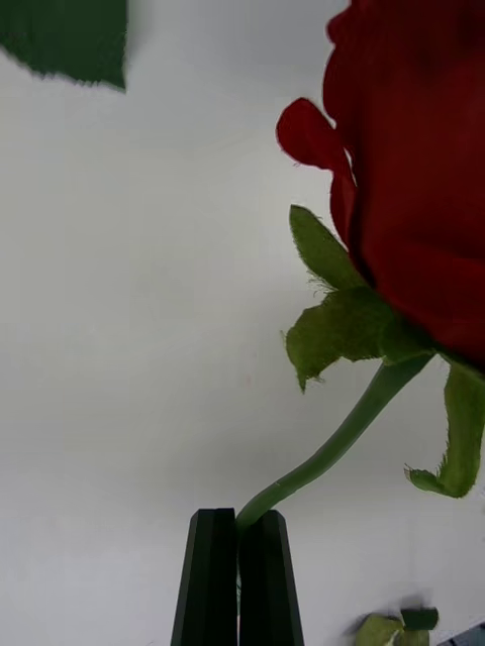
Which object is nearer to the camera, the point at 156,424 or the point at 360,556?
the point at 156,424

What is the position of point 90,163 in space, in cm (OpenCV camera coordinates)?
(-8.7, -9.4, 22.9)

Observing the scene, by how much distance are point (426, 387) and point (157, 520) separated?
0.785 feet

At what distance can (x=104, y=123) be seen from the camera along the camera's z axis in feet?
0.744

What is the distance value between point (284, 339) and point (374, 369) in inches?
3.28

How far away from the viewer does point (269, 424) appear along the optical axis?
0.977ft

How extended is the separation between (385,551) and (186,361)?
0.871 feet

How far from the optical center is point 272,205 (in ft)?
0.862

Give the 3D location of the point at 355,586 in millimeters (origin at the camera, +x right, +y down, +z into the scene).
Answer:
(105, 243, 360)

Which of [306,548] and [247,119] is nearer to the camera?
[247,119]

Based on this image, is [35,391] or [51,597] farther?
[51,597]

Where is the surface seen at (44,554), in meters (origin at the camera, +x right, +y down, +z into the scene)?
(-0.137, 0.162, 0.274)

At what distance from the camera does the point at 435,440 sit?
1.135ft

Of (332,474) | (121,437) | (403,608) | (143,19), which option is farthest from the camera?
(403,608)

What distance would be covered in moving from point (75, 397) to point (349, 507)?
0.242 metres

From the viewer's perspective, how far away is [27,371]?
245 mm

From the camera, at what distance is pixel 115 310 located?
0.251 meters

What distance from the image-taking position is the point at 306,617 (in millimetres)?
352

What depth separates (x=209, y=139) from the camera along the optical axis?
0.799 feet

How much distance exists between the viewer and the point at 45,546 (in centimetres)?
27.3

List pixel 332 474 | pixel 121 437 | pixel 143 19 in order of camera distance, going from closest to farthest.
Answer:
pixel 143 19
pixel 121 437
pixel 332 474

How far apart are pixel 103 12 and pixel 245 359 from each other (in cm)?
21.5

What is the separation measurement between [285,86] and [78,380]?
22.9 centimetres
